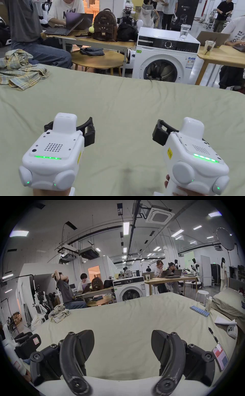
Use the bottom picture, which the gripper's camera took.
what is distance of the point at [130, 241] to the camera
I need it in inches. ~177.0 in
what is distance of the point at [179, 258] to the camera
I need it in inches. ~172.5 in
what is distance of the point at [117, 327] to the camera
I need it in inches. ~18.4 in
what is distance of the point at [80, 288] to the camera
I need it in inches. ~75.2 in
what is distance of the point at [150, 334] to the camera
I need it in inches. ~13.7 in
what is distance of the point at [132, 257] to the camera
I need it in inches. ~294.9 in
